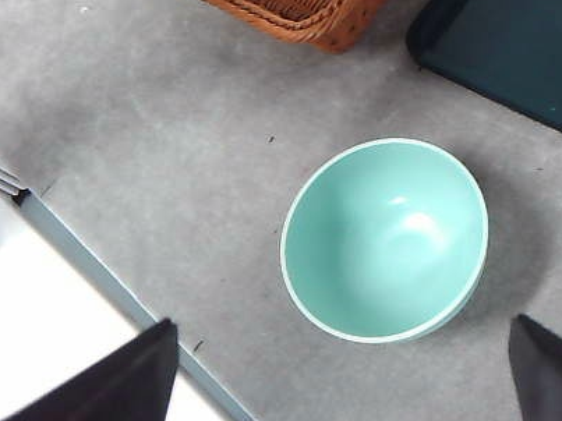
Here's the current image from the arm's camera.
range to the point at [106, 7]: 632 millimetres.
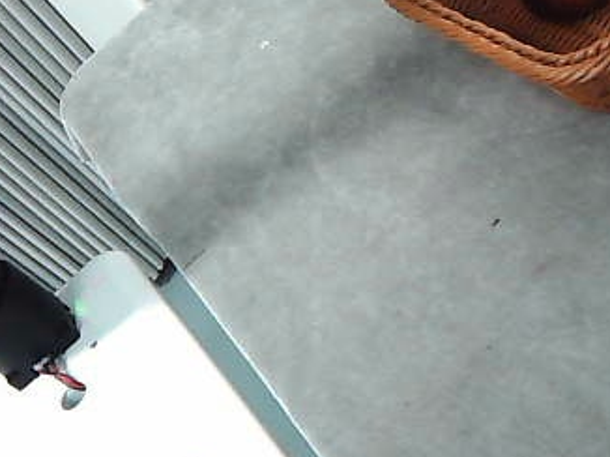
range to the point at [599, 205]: 422 millimetres.
